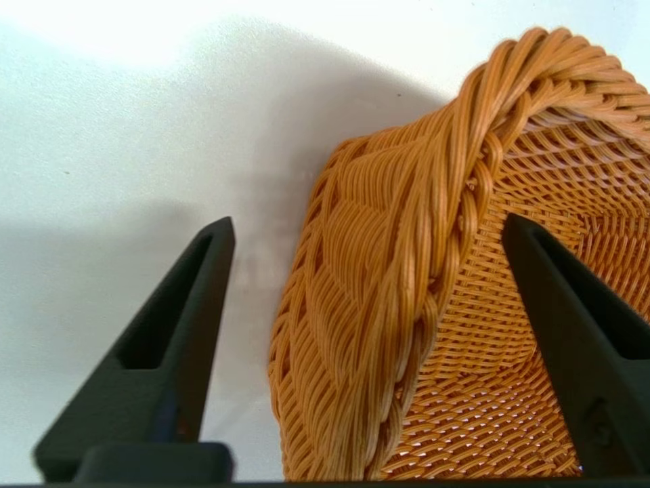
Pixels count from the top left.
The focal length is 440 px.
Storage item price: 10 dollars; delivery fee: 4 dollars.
From this vantage point, how far off is the basket at (416, 224)? A rough figure will do. Reply in plain English.
91 mm from the camera.
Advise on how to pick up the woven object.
Grip its thick braided rim firmly but gently, so the woven strands don't get crushed.
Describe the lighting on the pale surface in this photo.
The surface is brightly lit, with a strong glare at the upper left and soft shadows elsewhere.
Tell me the distance from the viewpoint to point (269, 457). A rough figure will do. Reply in plain English.
211 mm or so.
Find the real distance, not the image one, between the basket at (416, 224) and point (164, 255). A rough figure will do. Reply in plain English.
Just about 90 mm.
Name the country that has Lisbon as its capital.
Lisbon is the capital of Portugal.
Of point (129, 251) and point (429, 92), which is a longer way from the camera? Reply in plain English.
Point (429, 92) is the more distant one.
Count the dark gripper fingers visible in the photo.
There are two dark gripper fingers visible.
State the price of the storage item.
10 dollars
